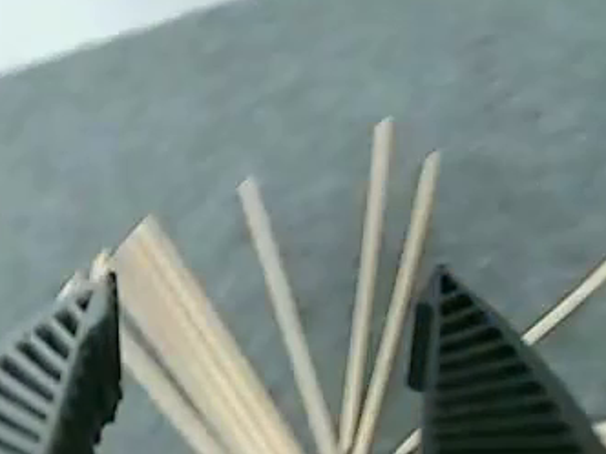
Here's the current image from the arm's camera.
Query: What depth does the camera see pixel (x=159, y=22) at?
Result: Pixel (x=159, y=22) sits about 509 millimeters away.
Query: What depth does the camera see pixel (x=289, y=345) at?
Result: Pixel (x=289, y=345) sits about 415 millimeters away.
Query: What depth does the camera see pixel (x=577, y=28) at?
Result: Pixel (x=577, y=28) sits about 504 millimeters away.
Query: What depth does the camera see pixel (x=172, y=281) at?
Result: Pixel (x=172, y=281) sits about 425 millimeters away.
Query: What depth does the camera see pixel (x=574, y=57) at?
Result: Pixel (x=574, y=57) sits about 494 millimeters away.
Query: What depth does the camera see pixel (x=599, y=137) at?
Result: Pixel (x=599, y=137) sits about 470 millimeters away.
